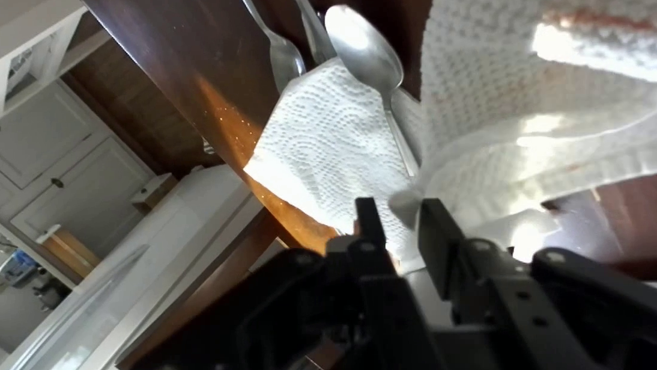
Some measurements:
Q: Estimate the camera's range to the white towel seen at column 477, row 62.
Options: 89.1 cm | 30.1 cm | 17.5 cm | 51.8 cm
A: 17.5 cm
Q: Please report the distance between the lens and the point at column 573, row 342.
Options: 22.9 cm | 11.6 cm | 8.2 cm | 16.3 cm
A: 8.2 cm
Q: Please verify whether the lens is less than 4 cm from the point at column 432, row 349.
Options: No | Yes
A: No
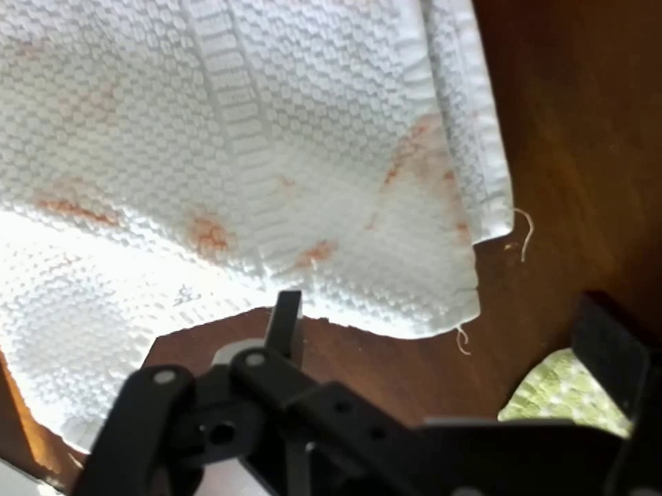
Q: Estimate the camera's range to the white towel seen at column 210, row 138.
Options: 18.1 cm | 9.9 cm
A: 18.1 cm
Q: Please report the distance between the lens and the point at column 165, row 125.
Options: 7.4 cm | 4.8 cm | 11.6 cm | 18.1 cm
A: 18.1 cm
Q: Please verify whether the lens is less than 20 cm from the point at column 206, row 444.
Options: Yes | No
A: Yes
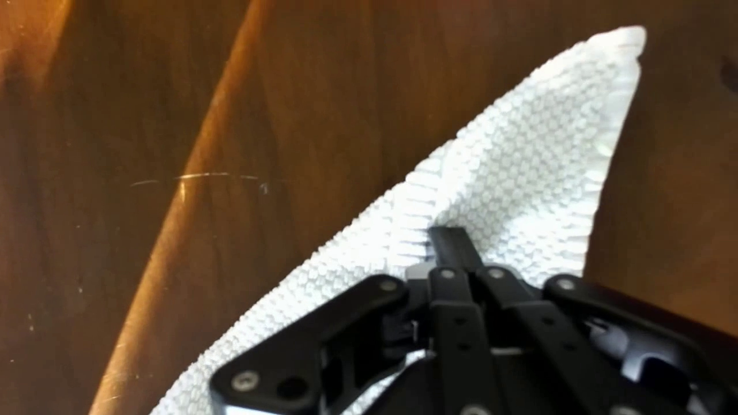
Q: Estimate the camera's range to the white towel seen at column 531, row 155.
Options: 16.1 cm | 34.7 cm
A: 16.1 cm
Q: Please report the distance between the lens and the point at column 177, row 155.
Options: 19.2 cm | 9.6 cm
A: 19.2 cm
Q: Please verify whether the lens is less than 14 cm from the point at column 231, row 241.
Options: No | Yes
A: No
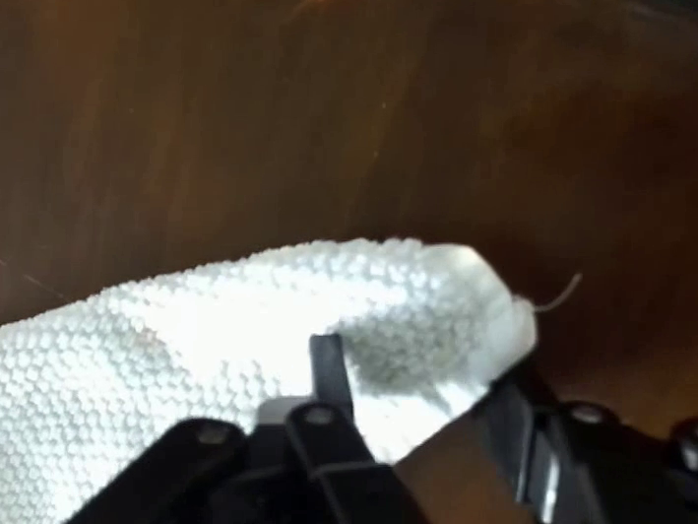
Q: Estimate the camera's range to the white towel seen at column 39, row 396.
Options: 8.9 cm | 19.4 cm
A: 19.4 cm
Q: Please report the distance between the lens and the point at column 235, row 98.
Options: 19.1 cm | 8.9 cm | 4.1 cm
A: 19.1 cm
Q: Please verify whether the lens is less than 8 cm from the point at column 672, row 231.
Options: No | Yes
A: No
